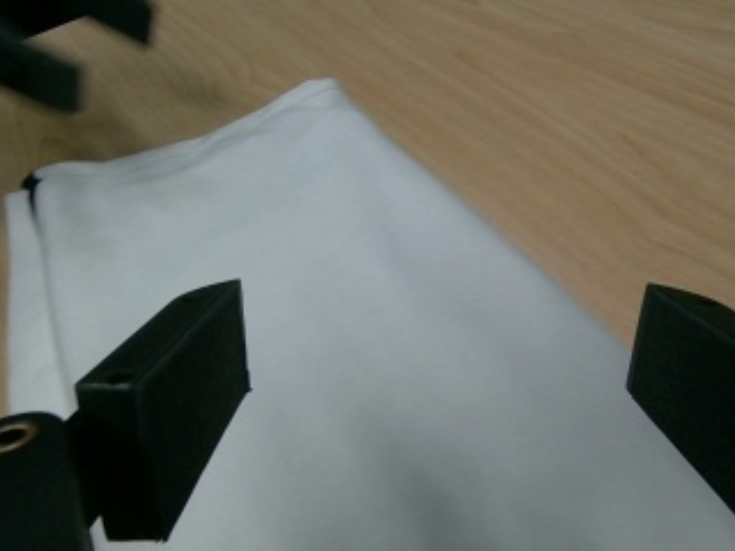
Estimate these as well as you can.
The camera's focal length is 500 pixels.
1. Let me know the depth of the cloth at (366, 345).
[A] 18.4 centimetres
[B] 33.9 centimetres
A
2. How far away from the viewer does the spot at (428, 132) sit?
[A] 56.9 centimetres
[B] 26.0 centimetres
B
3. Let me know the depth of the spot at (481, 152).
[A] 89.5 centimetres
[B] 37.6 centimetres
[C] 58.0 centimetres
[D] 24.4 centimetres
D
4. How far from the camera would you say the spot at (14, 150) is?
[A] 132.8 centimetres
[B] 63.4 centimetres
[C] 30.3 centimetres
C
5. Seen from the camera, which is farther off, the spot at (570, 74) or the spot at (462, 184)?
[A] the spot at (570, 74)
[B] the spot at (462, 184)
A
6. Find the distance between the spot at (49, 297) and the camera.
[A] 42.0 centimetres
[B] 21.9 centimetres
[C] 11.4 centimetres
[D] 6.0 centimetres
B
